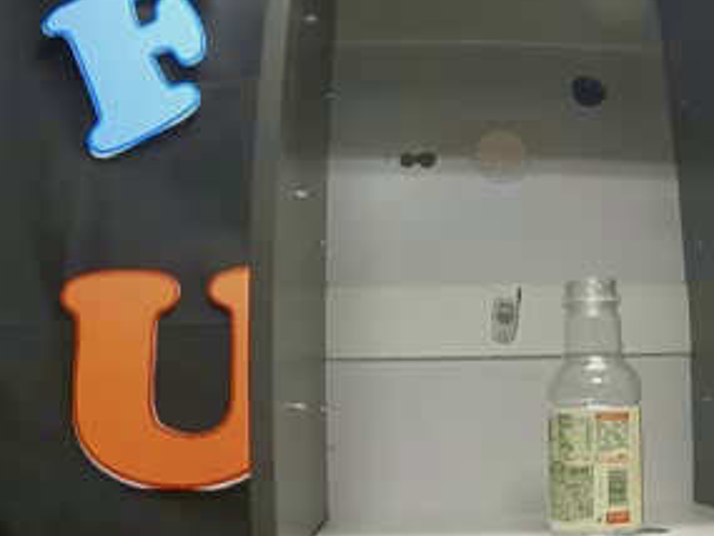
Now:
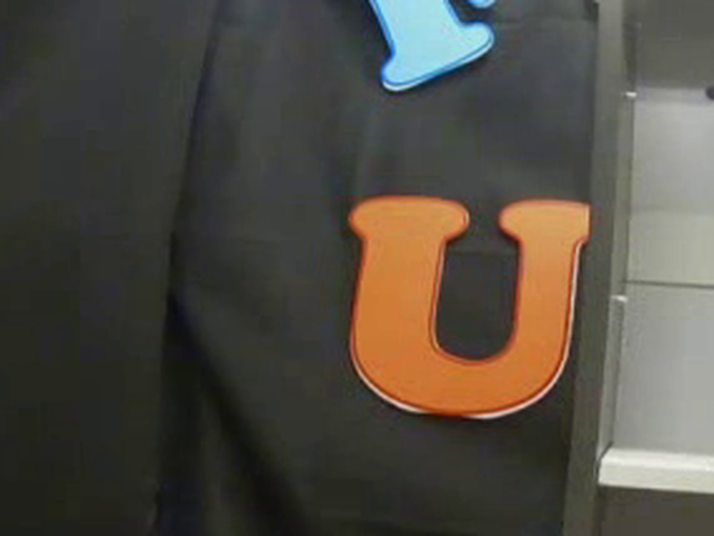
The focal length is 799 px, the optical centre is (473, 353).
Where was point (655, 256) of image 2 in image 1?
[347, 332]
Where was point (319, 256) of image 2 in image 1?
[34, 336]
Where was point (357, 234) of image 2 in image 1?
[70, 311]
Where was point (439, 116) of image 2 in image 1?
[147, 183]
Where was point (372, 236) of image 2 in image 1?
[85, 313]
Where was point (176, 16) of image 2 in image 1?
out of view
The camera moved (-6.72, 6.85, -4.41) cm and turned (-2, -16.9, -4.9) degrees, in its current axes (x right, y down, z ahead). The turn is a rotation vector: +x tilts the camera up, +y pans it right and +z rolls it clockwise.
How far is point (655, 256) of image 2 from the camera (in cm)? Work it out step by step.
Match in image 1: (347, 332)
Lens distortion: too large to triangulate
Depth ≈ 73.2 cm
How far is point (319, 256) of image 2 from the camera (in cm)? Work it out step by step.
Match in image 1: (34, 336)
Lens distortion: too large to triangulate
Depth ≈ 102.4 cm
